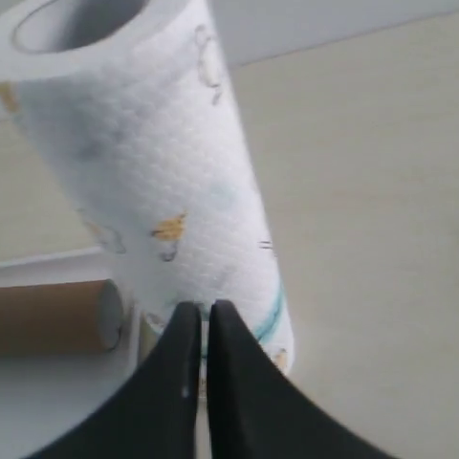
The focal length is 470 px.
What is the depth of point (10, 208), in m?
0.502
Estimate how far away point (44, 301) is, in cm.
33.8
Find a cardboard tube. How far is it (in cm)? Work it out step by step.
Position in the image: (74, 317)
Opposite edges: (10, 287), (14, 354)
Size in the image = √((14 - 10)² + (354 - 287)²) = 67 px
Physical size ≈ 4.9 cm
Depth = focal length · physical size / size in the image = 470 · 4.9 / 67 = 34.4 cm
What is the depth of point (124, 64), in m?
0.137
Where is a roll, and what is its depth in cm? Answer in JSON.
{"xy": [117, 88], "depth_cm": 14.0}
